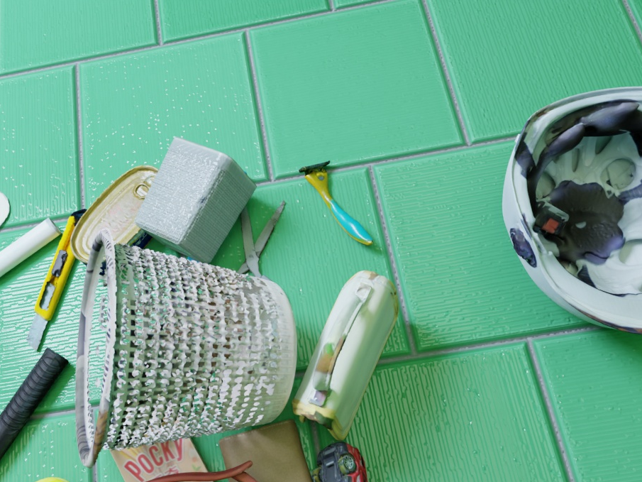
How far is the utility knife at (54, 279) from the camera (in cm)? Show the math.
Opposite edges: (82, 209), (30, 346)
Physical size across the line of sight ≈ 18.3 cm
Size in the image = √((82 − 30)² + (346 − 209)²) = 147 px
Focal length ≈ 650 px
Depth = focal length × physical size ÷ size in the image = 650 × 18.3 ÷ 147 = 80.9 cm
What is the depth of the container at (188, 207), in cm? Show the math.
Opposite edges: (220, 152), (172, 248)
Physical size across the line of sight ≈ 12.8 cm
Size in the image = √((220 − 172)² + (248 − 152)²) = 107 px
Depth = focal length × physical size ÷ size in the image = 650 × 12.8 ÷ 107 = 77.8 cm
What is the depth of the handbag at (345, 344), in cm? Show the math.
Opposite edges: (380, 274), (318, 422)
Physical size across the line of sight ≈ 16.1 cm
Size in the image = √((380 − 318)² + (422 − 274)²) = 160 px
Depth = focal length × physical size ÷ size in the image = 650 × 16.1 ÷ 160 = 65.4 cm
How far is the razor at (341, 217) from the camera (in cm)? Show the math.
Opposite edges: (312, 164), (372, 243)
Physical size across the line of sight ≈ 12.1 cm
Size in the image = √((372 − 312)² + (243 − 164)²) = 99 px
Depth = focal length × physical size ÷ size in the image = 650 × 12.1 ÷ 99 = 79.4 cm
